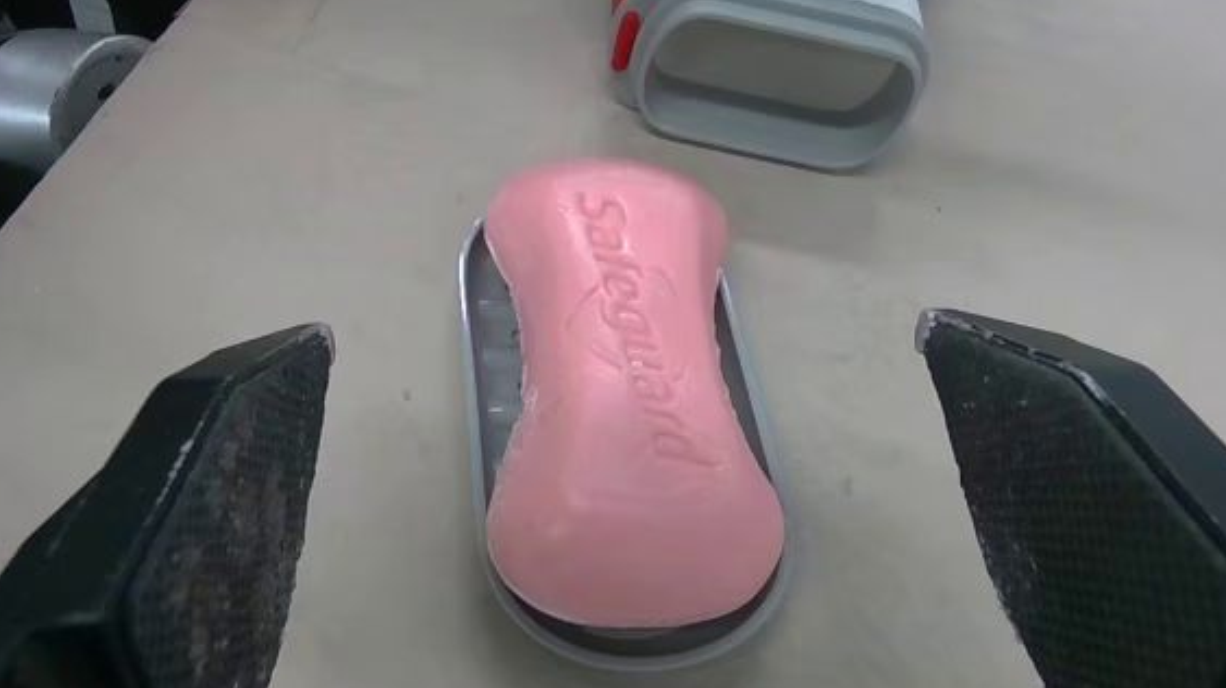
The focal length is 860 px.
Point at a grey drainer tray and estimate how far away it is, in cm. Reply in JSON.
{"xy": [493, 358], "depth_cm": 16.8}
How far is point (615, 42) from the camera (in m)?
0.21
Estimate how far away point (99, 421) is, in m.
0.15
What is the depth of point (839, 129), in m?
0.21
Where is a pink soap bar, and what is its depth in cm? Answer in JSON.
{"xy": [636, 517], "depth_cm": 12.8}
